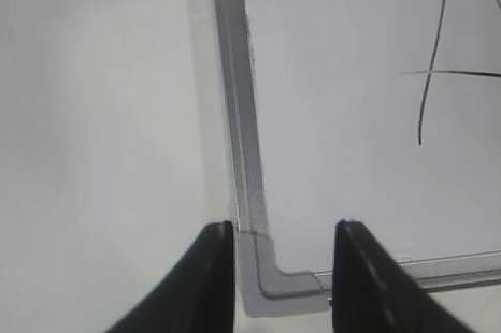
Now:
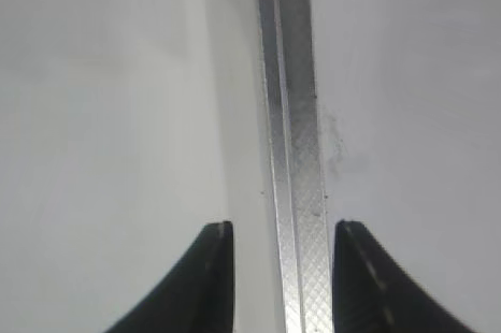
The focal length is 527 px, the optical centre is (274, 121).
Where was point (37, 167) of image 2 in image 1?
out of view
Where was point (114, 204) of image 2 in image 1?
out of view
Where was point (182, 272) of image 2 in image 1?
on the gripper
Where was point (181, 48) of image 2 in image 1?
out of view
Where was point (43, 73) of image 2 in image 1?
out of view
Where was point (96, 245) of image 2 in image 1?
out of view
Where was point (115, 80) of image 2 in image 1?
out of view
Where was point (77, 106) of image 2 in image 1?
out of view
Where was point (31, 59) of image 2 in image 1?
out of view
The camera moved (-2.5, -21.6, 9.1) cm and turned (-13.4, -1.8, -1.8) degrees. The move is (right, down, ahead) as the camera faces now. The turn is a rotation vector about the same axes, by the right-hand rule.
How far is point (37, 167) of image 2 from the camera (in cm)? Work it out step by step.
In image 1: out of view, so can't triangulate
Estimated depth ≈ 18.2 cm
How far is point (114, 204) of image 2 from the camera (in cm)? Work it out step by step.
In image 1: out of view, so can't triangulate
Estimated depth ≈ 18.7 cm
